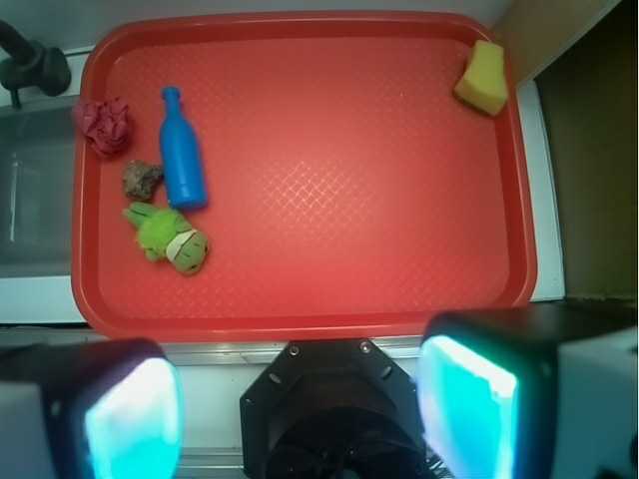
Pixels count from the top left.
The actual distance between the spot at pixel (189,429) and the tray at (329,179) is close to 0.257 meters.
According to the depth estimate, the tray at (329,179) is 0.302 meters from the camera.
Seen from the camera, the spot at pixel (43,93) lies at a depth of 0.311 meters.
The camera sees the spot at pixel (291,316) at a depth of 0.292 meters.
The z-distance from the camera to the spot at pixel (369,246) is 0.297 meters.
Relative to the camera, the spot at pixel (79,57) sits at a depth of 0.316 meters.
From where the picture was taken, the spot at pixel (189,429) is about 0.283 meters away.
